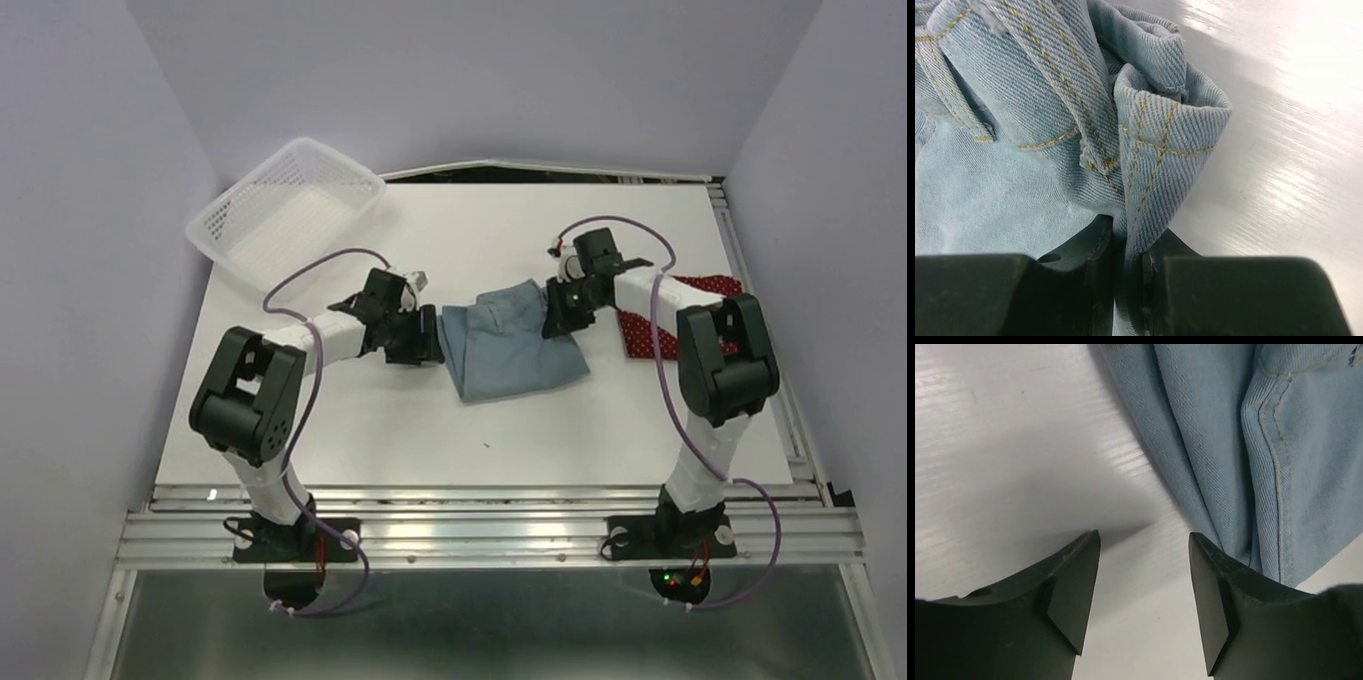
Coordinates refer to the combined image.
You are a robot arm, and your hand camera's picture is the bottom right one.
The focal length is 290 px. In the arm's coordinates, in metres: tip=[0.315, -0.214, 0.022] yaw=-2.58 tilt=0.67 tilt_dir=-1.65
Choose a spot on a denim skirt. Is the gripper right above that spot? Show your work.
Denim skirt: pixel (1271, 427)
Where the gripper would land: (1137, 529)
Offset right in the image ≈ 0.072 m
Offset up in the image ≈ 0.050 m
Image right, in the arm's axes = (cos(yaw), sin(yaw)) = (cos(-2.58), sin(-2.58)) = (-0.846, -0.533)
Image up, in the arm's axes = (-sin(yaw), cos(yaw)) = (0.533, -0.846)
Move = offset right * image right + offset up * image up = 0.072 * (-0.846, -0.533) + 0.050 * (0.533, -0.846) = (-0.034, -0.081) m
New position = tip + move = (0.315, -0.214) + (-0.034, -0.081) = (0.281, -0.295) m
Distance to move = sqrt((-0.034)^2 + (-0.081)^2) = 0.088 m
Lined up (within 0.02 m)? 0.088 >= 0.02, so no
